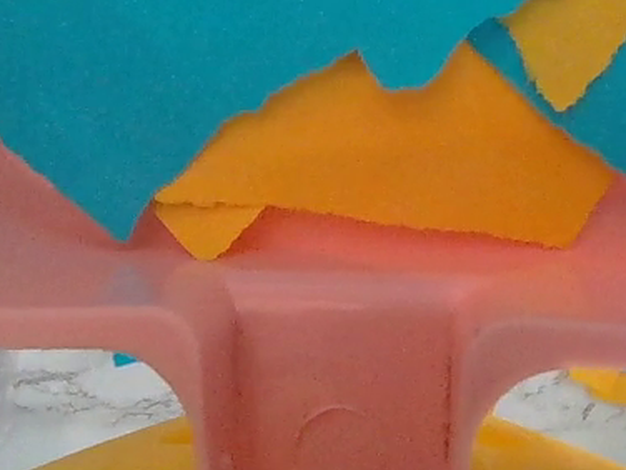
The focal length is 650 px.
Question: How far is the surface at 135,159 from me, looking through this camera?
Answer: I'd estimate 7.9 cm.

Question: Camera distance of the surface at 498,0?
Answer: Estimated at 7.1 cm.

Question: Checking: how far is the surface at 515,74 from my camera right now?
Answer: I'd estimate 7.3 cm.

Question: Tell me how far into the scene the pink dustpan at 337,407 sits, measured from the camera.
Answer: 6.5 cm.

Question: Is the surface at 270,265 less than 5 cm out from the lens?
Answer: no

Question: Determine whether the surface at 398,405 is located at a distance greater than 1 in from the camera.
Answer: yes

